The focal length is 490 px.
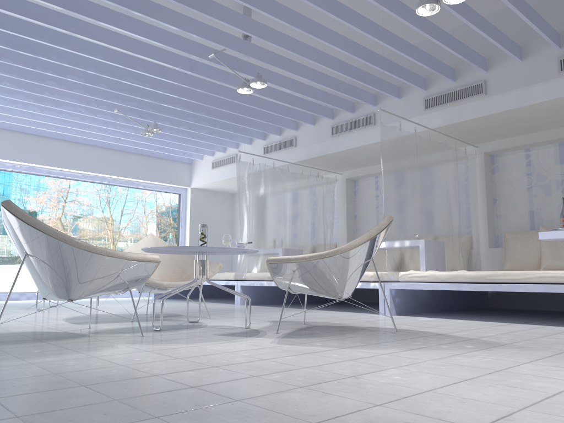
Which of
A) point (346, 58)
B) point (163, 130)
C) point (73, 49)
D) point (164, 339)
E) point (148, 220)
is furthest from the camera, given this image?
point (148, 220)

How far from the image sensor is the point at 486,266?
5.87 meters

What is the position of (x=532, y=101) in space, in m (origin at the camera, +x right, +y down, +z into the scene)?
(2.40, -1.06, 4.69)

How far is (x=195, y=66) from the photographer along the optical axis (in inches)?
202

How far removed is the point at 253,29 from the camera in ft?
14.1

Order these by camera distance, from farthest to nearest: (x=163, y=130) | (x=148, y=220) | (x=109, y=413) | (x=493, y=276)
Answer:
(x=148, y=220)
(x=163, y=130)
(x=493, y=276)
(x=109, y=413)

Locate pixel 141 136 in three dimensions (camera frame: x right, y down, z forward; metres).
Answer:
(-2.22, -1.19, 7.70)

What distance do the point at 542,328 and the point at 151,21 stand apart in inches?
185

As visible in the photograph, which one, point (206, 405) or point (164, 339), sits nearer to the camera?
point (206, 405)

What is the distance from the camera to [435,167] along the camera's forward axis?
5.38m

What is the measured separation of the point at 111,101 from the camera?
5937mm

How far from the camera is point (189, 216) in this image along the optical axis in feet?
29.6

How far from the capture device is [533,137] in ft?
18.4

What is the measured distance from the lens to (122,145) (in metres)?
8.22

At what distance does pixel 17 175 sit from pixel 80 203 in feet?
3.92

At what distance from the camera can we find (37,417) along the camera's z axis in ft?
3.91

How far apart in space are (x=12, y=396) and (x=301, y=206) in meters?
5.75

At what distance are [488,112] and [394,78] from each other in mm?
1325

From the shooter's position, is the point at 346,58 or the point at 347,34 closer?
the point at 347,34

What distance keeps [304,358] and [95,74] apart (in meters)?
4.58

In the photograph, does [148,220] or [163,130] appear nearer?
[163,130]

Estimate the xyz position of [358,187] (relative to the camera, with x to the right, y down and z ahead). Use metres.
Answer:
(1.20, -0.38, 7.69)

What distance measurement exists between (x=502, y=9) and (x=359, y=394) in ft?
15.9
